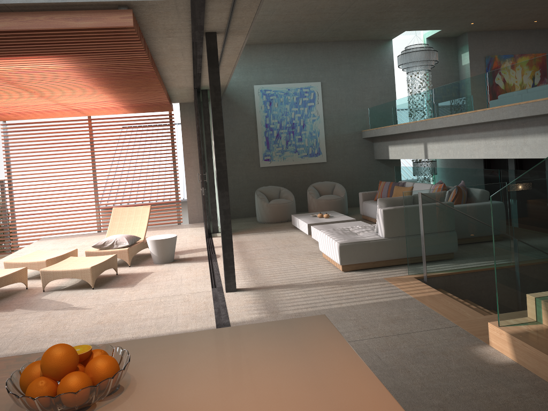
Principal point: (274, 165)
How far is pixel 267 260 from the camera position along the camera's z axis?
6867 mm

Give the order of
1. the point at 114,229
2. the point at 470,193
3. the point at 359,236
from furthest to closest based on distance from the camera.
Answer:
the point at 114,229 → the point at 359,236 → the point at 470,193

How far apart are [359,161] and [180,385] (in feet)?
37.0

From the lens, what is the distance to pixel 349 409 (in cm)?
114

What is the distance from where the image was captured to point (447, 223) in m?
5.60

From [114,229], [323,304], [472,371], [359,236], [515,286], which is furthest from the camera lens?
[114,229]

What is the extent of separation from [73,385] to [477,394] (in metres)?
2.52

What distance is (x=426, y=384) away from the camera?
9.83ft

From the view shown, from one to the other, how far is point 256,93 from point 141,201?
152 inches

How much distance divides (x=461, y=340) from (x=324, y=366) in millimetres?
2701

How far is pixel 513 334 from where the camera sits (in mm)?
3238

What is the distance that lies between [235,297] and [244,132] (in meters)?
7.04

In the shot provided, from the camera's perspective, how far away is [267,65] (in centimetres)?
1188

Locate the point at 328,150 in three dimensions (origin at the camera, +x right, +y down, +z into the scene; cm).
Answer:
(141, -39, 1217)

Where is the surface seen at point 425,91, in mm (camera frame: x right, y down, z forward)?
(2958, -1443, 9219)

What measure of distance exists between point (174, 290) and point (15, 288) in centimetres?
241

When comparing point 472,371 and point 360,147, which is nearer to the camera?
point 472,371

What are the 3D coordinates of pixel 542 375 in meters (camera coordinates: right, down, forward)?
(1.68, 1.31, 2.95)

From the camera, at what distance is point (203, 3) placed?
4.19 m

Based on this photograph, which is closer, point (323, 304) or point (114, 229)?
point (323, 304)

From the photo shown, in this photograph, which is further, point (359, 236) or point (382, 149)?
point (382, 149)

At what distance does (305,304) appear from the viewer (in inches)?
187

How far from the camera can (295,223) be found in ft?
31.0
